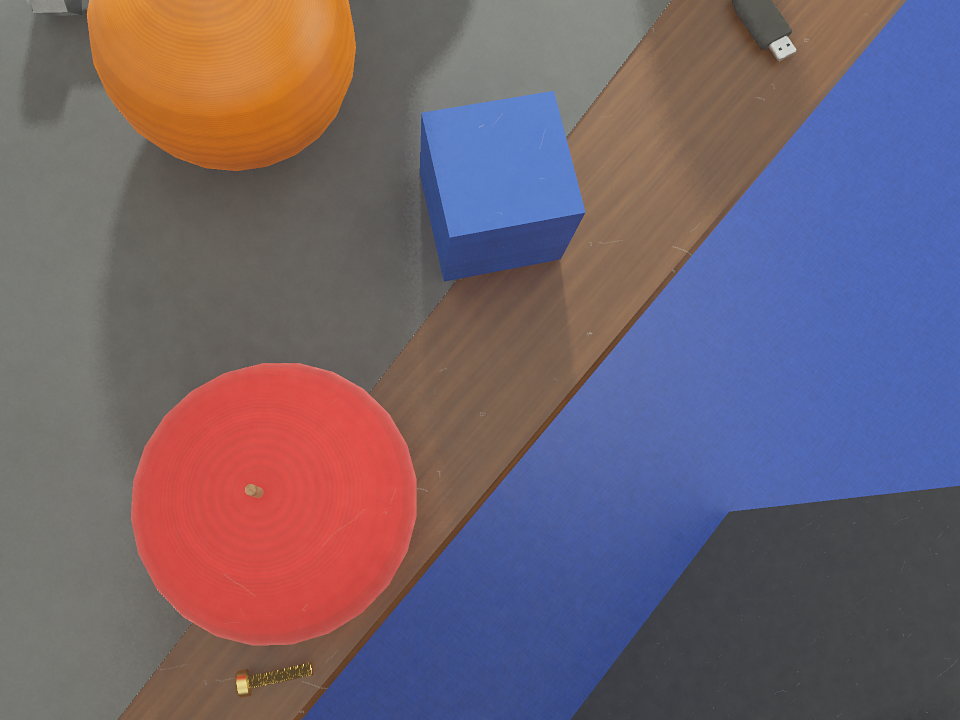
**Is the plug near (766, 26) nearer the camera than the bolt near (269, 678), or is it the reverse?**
the bolt

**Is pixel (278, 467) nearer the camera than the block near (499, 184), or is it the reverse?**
pixel (278, 467)

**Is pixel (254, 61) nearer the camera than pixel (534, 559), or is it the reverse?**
pixel (254, 61)

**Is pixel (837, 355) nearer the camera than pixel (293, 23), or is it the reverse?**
pixel (293, 23)

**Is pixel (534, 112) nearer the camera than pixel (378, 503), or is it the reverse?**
pixel (378, 503)

